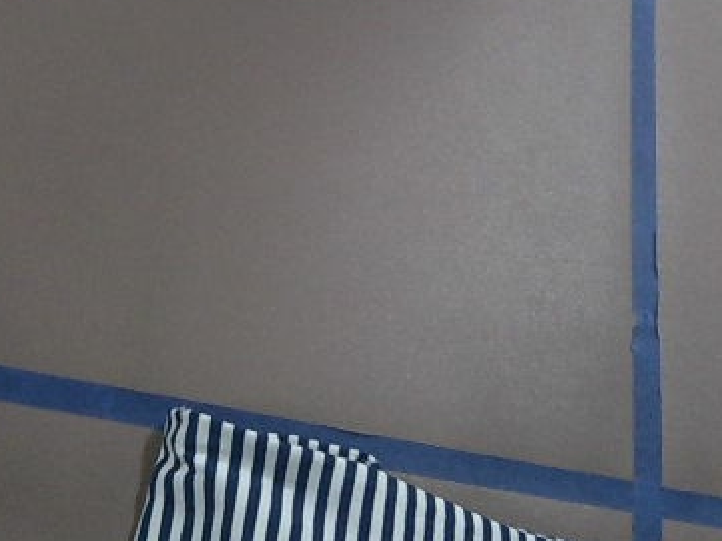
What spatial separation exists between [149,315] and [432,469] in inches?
3.75

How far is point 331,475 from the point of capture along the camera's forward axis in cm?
26.3

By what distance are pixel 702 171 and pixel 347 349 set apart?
15.2 centimetres

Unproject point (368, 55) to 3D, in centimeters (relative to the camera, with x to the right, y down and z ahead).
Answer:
(0.2, -7.5, 33.0)

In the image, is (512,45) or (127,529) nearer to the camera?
(127,529)

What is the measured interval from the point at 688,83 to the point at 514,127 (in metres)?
0.077

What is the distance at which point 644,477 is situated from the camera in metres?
0.287

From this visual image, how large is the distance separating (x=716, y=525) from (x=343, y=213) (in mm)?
152

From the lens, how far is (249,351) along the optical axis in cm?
27.7

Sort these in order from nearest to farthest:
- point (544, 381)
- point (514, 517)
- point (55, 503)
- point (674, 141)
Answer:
point (55, 503) → point (514, 517) → point (544, 381) → point (674, 141)

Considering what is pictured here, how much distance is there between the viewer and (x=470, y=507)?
0.887 ft

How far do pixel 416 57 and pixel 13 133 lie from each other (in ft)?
0.452

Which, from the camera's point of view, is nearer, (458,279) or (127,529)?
(127,529)

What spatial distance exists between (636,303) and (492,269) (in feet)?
0.167

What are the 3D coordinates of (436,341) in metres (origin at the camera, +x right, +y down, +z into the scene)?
(0.023, 0.022, 0.290)

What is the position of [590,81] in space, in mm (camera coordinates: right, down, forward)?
(84, -69, 347)

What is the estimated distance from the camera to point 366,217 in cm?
30.3

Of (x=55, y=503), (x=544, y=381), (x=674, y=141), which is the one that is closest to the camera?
(x=55, y=503)

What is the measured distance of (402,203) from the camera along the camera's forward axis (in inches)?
12.12

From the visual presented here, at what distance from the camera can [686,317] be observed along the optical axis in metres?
0.313

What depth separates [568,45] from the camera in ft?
1.153

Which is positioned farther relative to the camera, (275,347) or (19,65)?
(19,65)

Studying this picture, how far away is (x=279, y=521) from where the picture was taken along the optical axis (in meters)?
0.255
